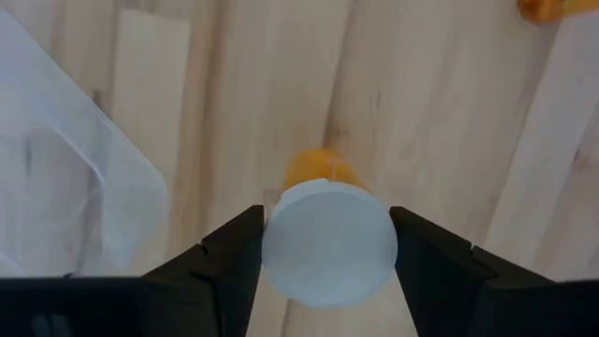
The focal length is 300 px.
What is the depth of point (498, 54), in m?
0.201
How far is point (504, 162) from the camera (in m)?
0.218
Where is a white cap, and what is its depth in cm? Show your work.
Position in the image: (329, 241)
Endpoints: (264, 230), (395, 259)
Apparent span = sqrt((395 - 264)**2 + (259 - 230)**2) = 134 px
True span ~ 4.2 cm
Distance = focal length * true span / apparent span = 300 * 4.2 / 134 = 9.4 cm
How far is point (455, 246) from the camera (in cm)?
7.4
